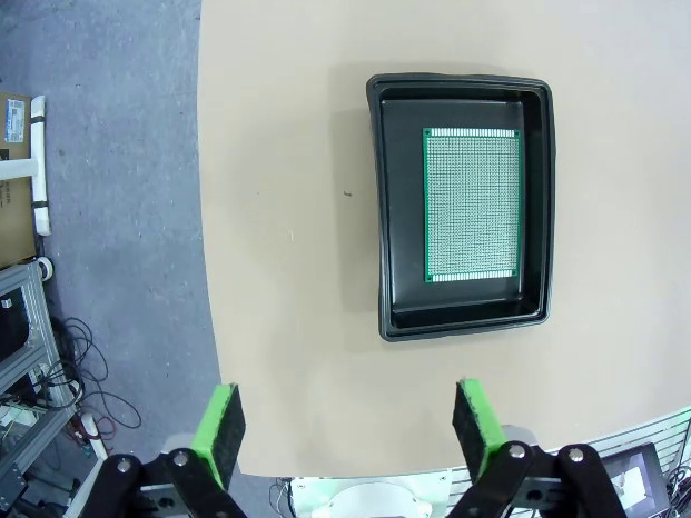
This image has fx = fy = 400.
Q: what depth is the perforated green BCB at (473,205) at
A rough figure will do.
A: 30 cm
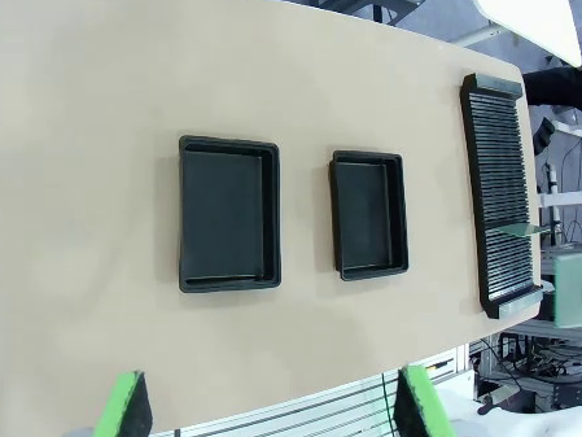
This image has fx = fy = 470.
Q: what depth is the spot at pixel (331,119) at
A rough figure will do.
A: 70 cm
